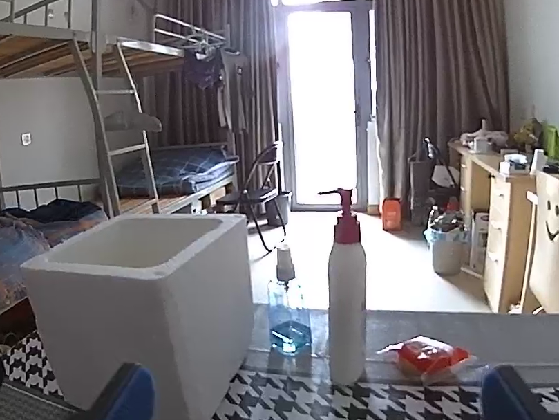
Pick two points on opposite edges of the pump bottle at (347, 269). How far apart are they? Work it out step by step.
Actual size ≈ 19.4 cm
Endpoints: (347, 189), (347, 385)
Apparent size = 385 - 189 = 196 px
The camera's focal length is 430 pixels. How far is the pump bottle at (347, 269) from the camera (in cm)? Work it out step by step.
Depth = focal length * actual size / apparent size = 430 * 19.4 / 196 = 42.6 cm
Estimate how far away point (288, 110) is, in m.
3.83
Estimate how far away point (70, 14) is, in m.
1.70
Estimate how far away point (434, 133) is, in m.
3.56
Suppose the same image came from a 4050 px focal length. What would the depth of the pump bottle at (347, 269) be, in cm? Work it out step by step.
Depth = focal length * actual size / apparent size = 4050 * 19.4 / 196 = 400.9 cm
